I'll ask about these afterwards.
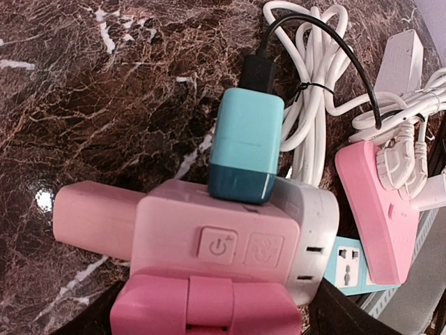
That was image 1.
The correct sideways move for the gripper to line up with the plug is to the right.
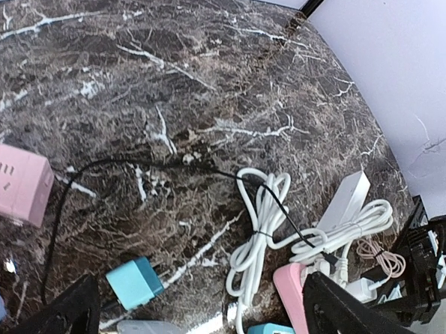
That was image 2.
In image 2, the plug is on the left.
